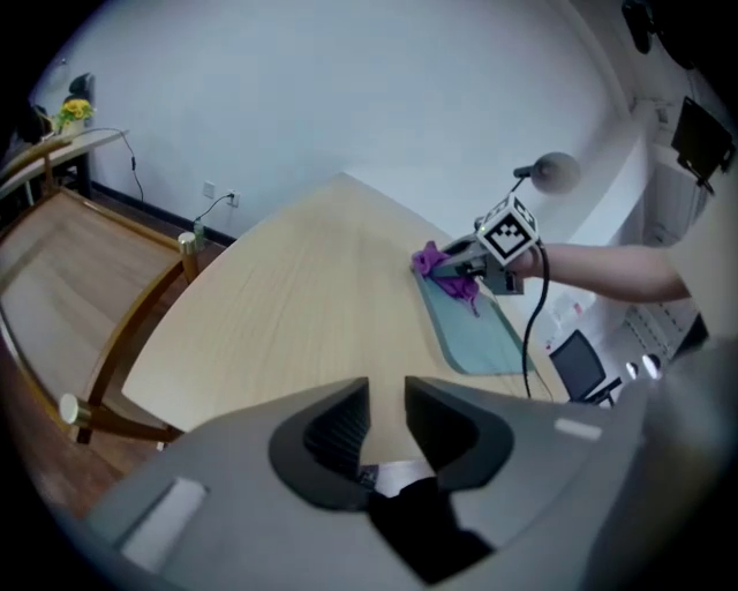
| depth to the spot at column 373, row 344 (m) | 0.18 |
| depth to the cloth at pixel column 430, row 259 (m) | 0.31 |
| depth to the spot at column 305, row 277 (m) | 0.20 |
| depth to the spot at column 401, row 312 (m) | 0.24 |
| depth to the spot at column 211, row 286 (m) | 0.13 |
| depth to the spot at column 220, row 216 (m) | 0.84 |
